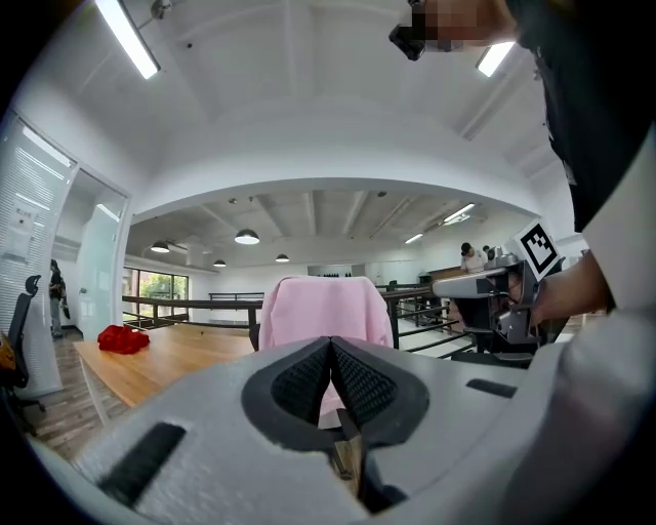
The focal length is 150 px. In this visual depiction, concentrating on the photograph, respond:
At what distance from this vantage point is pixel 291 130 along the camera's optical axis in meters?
1.711

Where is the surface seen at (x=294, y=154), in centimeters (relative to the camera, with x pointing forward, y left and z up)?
(160.9, 41.2, 128.7)

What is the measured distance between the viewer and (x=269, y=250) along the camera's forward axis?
6218 millimetres

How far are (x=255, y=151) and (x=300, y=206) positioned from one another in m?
3.614

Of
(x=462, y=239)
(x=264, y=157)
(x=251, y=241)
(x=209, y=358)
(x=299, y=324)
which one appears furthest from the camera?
(x=462, y=239)

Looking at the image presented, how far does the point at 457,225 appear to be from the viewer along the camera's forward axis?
5.148 m

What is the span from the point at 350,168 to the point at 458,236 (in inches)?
239.89

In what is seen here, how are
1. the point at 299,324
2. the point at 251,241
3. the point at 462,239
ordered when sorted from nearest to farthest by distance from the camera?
the point at 299,324, the point at 251,241, the point at 462,239

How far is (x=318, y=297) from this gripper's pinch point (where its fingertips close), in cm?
30.7

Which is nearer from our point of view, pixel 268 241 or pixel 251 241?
pixel 251 241

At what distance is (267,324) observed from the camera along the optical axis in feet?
1.345

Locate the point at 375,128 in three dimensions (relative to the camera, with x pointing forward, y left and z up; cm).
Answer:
(181.1, -68.4, 196.5)

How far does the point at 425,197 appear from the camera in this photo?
169.87 inches

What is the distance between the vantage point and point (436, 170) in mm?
1710

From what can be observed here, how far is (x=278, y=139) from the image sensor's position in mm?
1662

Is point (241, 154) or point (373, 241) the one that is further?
point (373, 241)

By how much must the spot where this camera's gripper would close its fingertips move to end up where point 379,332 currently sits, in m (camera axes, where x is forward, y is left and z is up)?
(0.302, -0.138, -0.152)

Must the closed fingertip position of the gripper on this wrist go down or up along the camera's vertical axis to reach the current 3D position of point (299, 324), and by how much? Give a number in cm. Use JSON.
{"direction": "down", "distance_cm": 11.5}

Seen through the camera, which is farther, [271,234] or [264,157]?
[271,234]

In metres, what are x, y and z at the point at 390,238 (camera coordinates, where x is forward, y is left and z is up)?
(6.681, -2.749, 1.060)

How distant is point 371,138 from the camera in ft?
5.747

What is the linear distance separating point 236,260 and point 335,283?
6.829 meters

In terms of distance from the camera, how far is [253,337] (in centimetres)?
48.2

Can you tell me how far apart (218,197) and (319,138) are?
1470mm

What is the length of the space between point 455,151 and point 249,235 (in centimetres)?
434.9

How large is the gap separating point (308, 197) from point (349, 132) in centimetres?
301.4

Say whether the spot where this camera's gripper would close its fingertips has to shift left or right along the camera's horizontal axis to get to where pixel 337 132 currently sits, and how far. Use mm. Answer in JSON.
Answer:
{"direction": "right", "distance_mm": 108}
